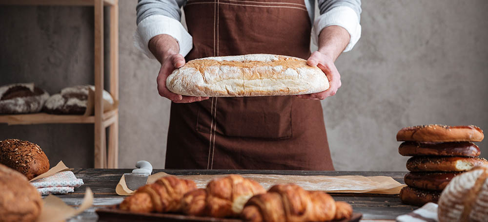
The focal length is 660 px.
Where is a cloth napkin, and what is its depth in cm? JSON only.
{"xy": [57, 183], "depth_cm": 129.9}
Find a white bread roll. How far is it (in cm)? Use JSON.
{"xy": [246, 77], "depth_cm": 141.3}
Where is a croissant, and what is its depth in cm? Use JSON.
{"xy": [221, 197], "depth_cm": 100.2}
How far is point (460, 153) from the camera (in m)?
1.19
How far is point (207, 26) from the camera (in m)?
1.80
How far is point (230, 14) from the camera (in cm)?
178.8
